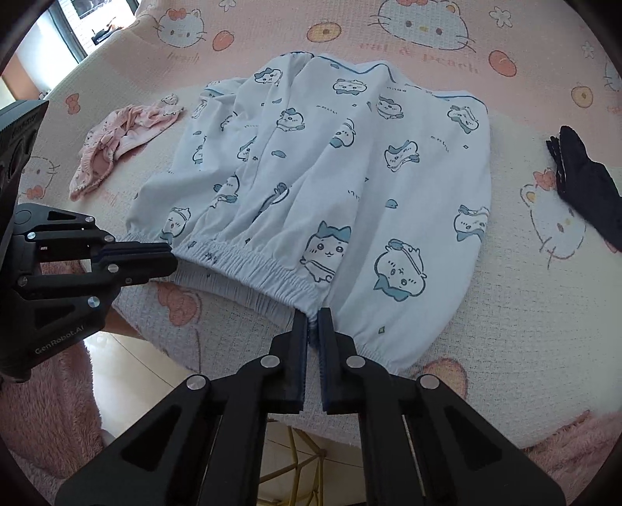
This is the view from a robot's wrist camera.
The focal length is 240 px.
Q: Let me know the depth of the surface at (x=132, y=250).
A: About 13.1 cm
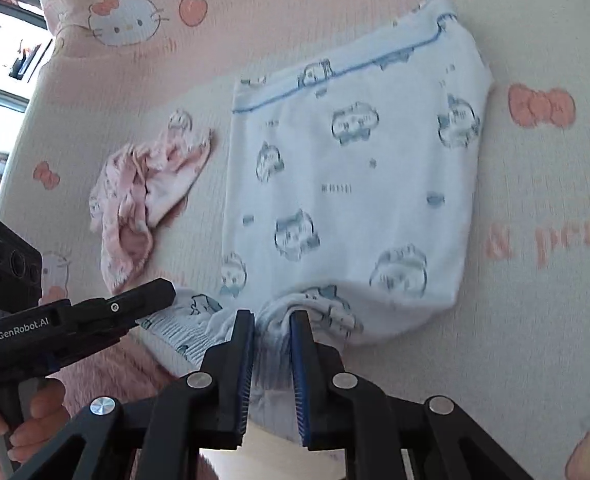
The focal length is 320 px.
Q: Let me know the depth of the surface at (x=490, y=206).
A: About 16.7 cm
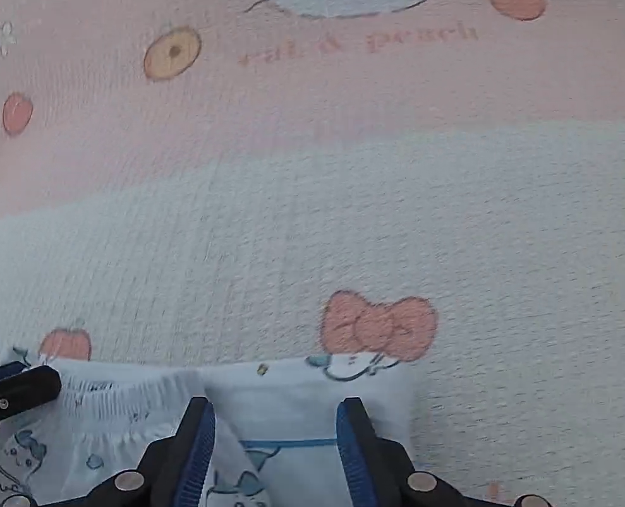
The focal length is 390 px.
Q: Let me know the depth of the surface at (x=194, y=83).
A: About 32.4 cm
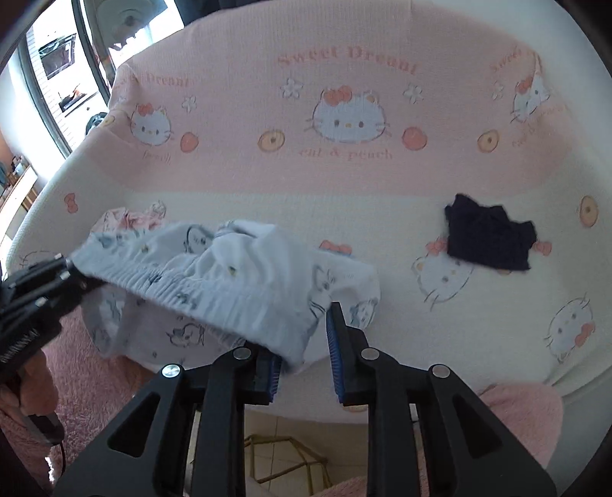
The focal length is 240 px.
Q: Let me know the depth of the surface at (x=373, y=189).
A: About 45.1 cm
